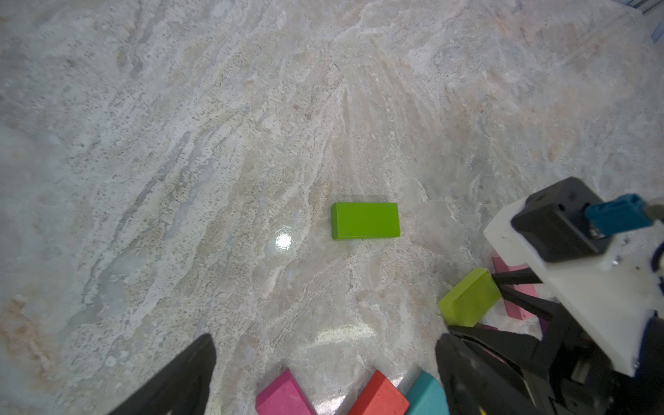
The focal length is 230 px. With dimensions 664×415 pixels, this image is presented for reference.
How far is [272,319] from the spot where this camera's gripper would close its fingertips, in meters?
0.102

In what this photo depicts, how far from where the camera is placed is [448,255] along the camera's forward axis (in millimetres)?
235

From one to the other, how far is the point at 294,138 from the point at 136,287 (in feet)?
0.530

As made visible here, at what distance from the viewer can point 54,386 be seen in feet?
0.471

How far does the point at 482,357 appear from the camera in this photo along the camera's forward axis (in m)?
0.177

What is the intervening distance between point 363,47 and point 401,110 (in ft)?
0.254

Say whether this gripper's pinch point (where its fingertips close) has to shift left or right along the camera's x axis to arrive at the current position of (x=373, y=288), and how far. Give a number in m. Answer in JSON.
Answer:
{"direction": "right", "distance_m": 0.041}

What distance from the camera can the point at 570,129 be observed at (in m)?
0.328

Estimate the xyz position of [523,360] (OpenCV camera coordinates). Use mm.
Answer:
(125, 88, 147)

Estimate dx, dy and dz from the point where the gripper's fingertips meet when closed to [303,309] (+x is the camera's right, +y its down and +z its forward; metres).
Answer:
(-0.020, 0.024, 0.095)

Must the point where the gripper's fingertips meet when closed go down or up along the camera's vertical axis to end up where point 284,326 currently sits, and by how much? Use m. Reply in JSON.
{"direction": "down", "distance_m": 0.035}

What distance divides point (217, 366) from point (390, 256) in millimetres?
161

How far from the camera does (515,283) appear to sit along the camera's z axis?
0.213 metres

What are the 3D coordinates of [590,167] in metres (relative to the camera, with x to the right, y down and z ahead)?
(0.369, -0.057, 0.324)

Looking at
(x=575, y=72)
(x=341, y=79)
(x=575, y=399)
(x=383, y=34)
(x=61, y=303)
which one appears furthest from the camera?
(x=575, y=72)

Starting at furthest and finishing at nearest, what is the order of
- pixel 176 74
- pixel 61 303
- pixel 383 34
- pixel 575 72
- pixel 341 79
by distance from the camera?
pixel 575 72
pixel 383 34
pixel 341 79
pixel 176 74
pixel 61 303

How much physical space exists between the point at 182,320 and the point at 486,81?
408 mm

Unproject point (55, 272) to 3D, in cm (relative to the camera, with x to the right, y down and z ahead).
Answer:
(-18.0, 3.8, 15.3)

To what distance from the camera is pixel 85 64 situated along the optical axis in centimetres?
18.0

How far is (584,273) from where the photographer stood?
0.116 metres

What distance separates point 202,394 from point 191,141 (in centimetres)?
17.0

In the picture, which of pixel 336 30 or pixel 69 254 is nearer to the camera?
pixel 69 254

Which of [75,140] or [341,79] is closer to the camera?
[75,140]

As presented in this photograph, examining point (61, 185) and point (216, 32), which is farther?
point (216, 32)

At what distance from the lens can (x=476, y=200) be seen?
0.849ft

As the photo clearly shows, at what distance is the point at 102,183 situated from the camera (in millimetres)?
169
